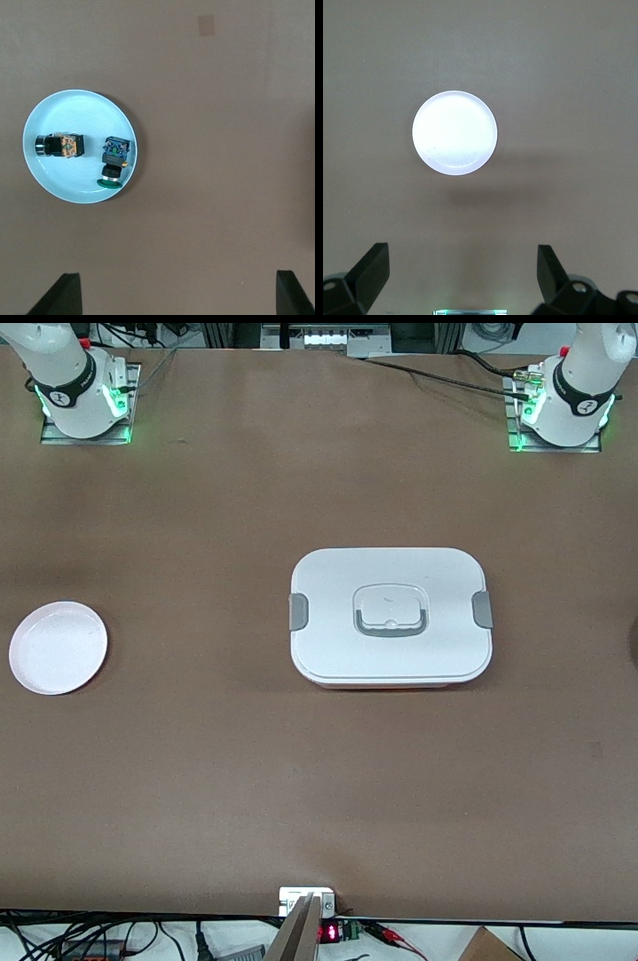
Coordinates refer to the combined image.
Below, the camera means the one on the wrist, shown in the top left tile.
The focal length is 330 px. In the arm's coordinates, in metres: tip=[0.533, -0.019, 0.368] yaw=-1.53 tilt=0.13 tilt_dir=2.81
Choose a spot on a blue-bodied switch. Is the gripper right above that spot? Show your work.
Blue-bodied switch: at (114, 162)
Going straight down, the gripper lands at: (206, 142)
Gap right in the picture ≈ -0.141 m
Gap up in the picture ≈ -0.025 m
Picture right, in the arm's axes = (cos(yaw), sin(yaw)) = (cos(-1.53), sin(-1.53)) = (0.041, -0.999)
Picture up, in the arm's axes = (-sin(yaw), cos(yaw)) = (0.999, 0.041)
Move = gap right × picture right + gap up × picture up = -0.141 × (0.041, -0.999) + (-0.025) × (0.999, 0.041) = (-0.031, 0.140) m
New position = tip + move = (0.533, -0.019) + (-0.031, 0.140) = (0.502, 0.121) m
Distance to move = √((-0.031)² + 0.140²) = 0.143 m
Lined up (within 0.02 m)? 0.143 ≥ 0.02, so no
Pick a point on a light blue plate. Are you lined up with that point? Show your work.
Light blue plate: at (46, 184)
Going straight down, the gripper lands at: (206, 142)
Gap right in the picture ≈ -0.263 m
Gap up in the picture ≈ -0.065 m
Picture right, in the arm's axes = (cos(yaw), sin(yaw)) = (cos(-1.53), sin(-1.53)) = (0.041, -0.999)
Picture up, in the arm's axes = (-sin(yaw), cos(yaw)) = (0.999, 0.041)
Move = gap right × picture right + gap up × picture up = -0.263 × (0.041, -0.999) + (-0.065) × (0.999, 0.041) = (-0.076, 0.260) m
New position = tip + move = (0.533, -0.019) + (-0.076, 0.260) = (0.457, 0.241) m
Distance to move = √((-0.076)² + 0.260²) = 0.271 m
Lined up (within 0.02 m)? 0.271 ≥ 0.02, so no
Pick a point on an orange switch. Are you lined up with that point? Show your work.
Orange switch: at (58, 145)
Going straight down, the gripper lands at: (206, 142)
Gap right in the picture ≈ -0.229 m
Gap up in the picture ≈ 0.002 m
Picture right, in the arm's axes = (cos(yaw), sin(yaw)) = (cos(-1.53), sin(-1.53)) = (0.041, -0.999)
Picture up, in the arm's axes = (-sin(yaw), cos(yaw)) = (0.999, 0.041)
Move = gap right × picture right + gap up × picture up = -0.229 × (0.041, -0.999) + 0.002 × (0.999, 0.041) = (-0.007, 0.229) m
New position = tip + move = (0.533, -0.019) + (-0.007, 0.229) = (0.526, 0.210) m
Distance to move = √((-0.007)² + 0.229²) = 0.229 m
Lined up (within 0.02 m)? 0.229 ≥ 0.02, so no
